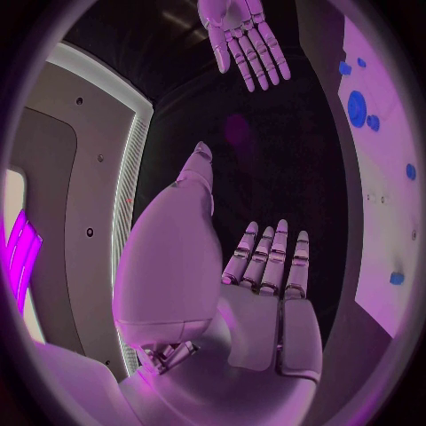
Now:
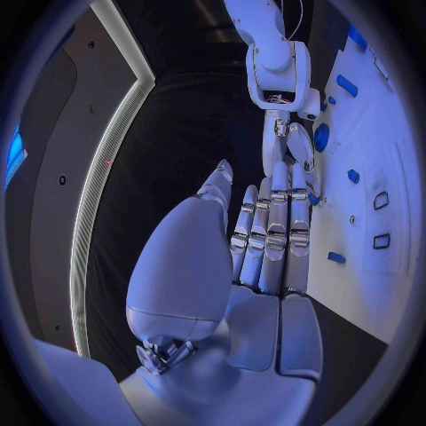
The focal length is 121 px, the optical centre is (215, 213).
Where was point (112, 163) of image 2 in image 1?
[133, 199]
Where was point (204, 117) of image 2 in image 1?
[211, 123]
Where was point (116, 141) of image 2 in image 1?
[132, 178]
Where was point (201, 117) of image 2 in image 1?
[208, 124]
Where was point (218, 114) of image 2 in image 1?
[224, 113]
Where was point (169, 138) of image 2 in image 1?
[181, 158]
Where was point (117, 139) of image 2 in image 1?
[132, 176]
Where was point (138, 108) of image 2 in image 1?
[144, 139]
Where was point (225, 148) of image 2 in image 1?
[242, 148]
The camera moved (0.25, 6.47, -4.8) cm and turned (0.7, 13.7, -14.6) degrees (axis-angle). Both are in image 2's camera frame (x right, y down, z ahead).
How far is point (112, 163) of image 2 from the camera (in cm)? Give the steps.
In image 1: (133, 199)
Lens distortion: too large to triangulate
Depth ≈ 103.1 cm
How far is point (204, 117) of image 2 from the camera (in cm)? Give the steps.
In image 1: (211, 123)
Lens distortion: too large to triangulate
Depth ≈ 78.6 cm
